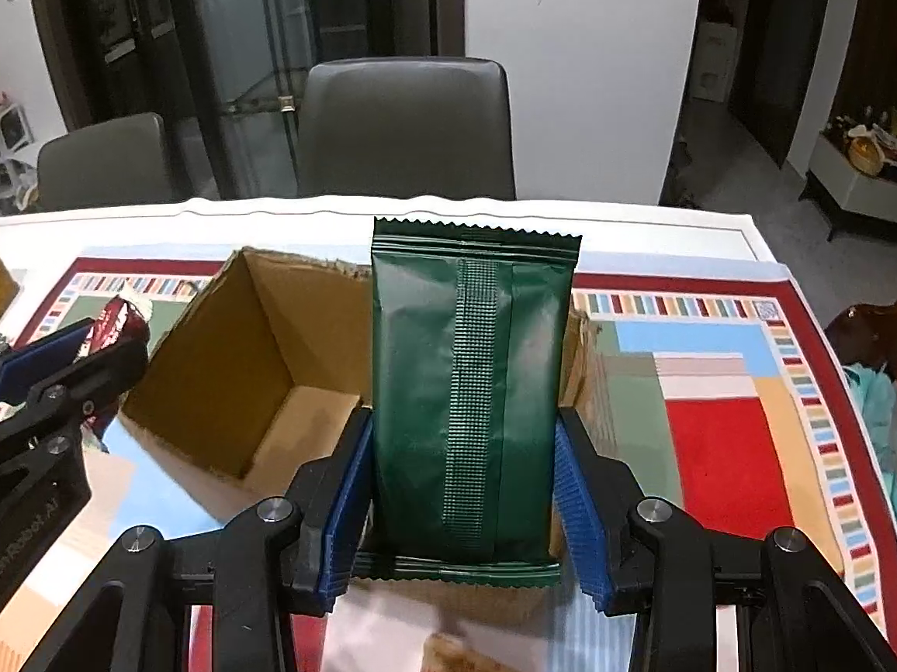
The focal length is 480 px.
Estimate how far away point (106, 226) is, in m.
0.609
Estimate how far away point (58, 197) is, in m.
0.681
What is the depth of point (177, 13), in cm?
116.1
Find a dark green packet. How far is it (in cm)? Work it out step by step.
Position in the image: (470, 307)
Edge pixels: (374, 397), (555, 409)
Size in pixels = sqrt((555 - 374)^2 + (409 - 397)^2) = 181 px
True size ≈ 4.4 cm
Distance from the camera = focal length * true size / size in pixels = 480 * 4.4 / 181 = 11.7 cm
